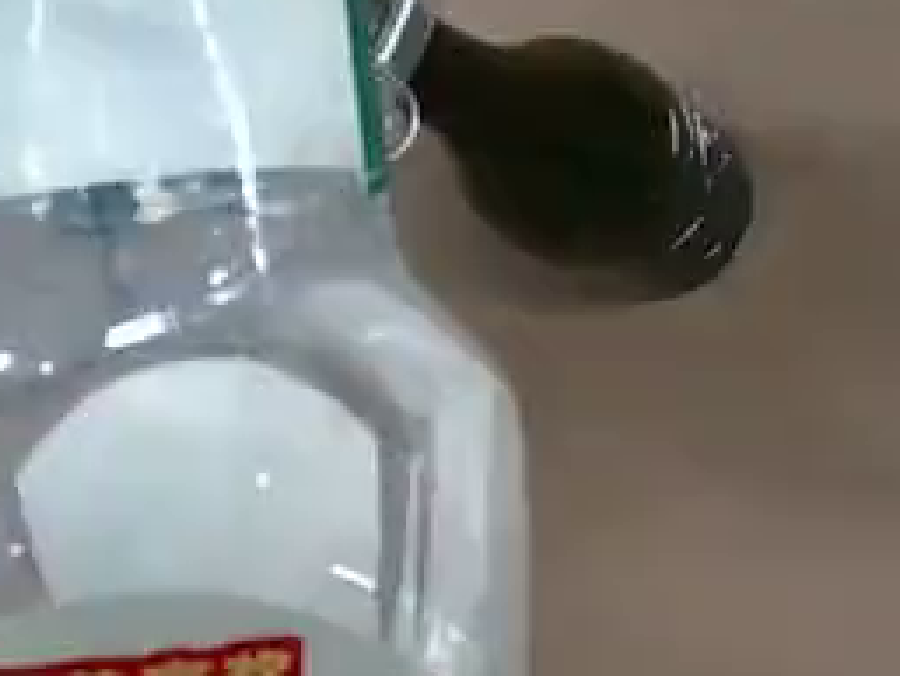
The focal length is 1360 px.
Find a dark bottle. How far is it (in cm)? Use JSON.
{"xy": [593, 159], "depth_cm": 48.6}
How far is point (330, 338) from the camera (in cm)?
10.0
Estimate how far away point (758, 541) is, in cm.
59.2
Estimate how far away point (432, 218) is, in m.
0.683
